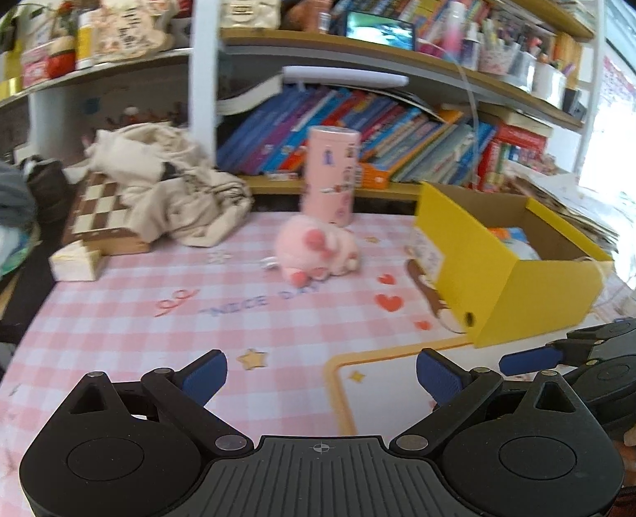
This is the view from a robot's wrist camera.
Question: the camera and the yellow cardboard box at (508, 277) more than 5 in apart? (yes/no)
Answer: yes

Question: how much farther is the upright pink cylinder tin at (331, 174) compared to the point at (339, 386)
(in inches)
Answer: 8.3 in

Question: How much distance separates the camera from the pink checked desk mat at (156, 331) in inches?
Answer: 11.3 in

